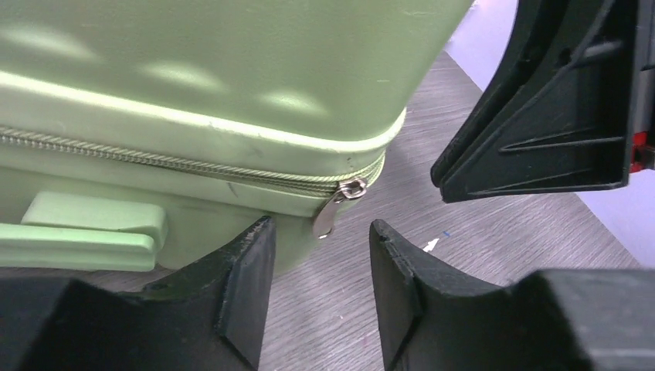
### Which direction, right or left, would a robot push the zip at <342, 188> to get it to the luggage at <203, 115>?
left

### Judging by the image, which way, down or up, should the luggage at <203, 115> go to reach the zip at <342, 188>?
down

